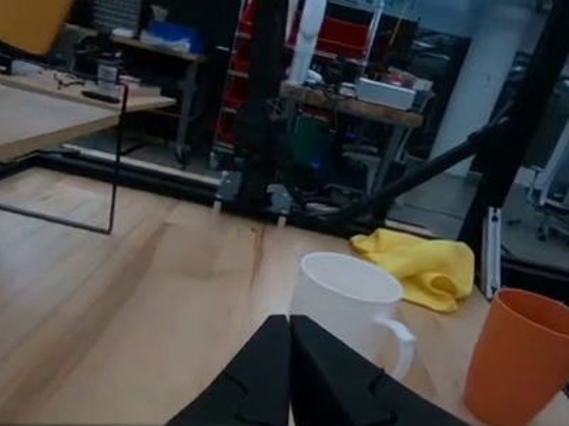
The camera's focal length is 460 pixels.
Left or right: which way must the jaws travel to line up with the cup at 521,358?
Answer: Right!
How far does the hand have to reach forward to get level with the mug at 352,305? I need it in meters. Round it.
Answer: Roughly 0.22 meters.
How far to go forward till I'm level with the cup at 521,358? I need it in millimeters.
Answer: 218 millimeters forward.
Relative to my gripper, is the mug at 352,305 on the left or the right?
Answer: From what I can see, right.
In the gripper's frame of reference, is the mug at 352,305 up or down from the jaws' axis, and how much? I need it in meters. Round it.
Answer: Go 0.10 meters down.
